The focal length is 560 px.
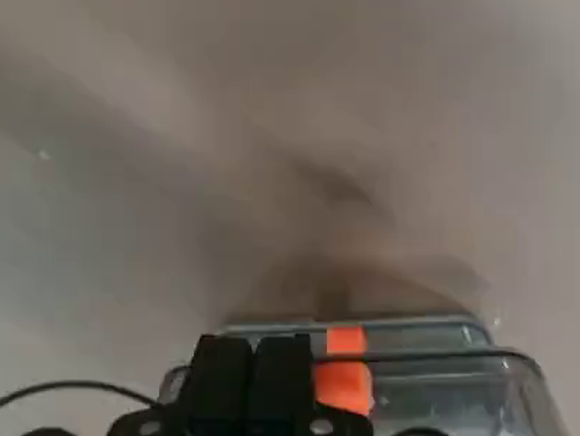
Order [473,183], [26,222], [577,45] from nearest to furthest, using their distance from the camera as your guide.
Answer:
[577,45] < [473,183] < [26,222]

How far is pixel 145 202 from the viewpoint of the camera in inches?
8.76

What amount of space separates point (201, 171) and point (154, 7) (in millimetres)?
62

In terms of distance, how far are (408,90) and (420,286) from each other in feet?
0.300

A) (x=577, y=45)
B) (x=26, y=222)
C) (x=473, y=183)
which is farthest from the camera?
(x=26, y=222)

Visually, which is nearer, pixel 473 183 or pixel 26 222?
pixel 473 183

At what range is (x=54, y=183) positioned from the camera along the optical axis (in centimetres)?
21.9

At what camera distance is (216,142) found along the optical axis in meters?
0.204

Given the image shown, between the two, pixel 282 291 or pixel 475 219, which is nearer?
pixel 475 219

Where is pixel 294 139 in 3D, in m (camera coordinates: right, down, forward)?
(0.002, -0.028, 0.202)

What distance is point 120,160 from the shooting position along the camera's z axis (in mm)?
211

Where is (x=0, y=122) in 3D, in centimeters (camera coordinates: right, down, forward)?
(-10.6, -3.5, 20.3)

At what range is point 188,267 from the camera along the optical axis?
0.242 meters

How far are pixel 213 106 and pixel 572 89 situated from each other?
0.399 feet

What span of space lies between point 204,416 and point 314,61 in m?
0.118

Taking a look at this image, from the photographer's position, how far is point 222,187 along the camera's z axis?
0.216m

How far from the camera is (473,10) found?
17.0cm

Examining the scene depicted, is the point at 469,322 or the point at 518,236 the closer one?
the point at 518,236

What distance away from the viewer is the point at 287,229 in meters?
0.227

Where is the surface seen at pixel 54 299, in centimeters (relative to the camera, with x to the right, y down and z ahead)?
(-10.8, 3.7, 25.9)

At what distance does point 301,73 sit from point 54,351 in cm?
19.3

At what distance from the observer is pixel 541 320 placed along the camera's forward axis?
0.823 ft

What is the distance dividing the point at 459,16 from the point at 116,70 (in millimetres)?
114
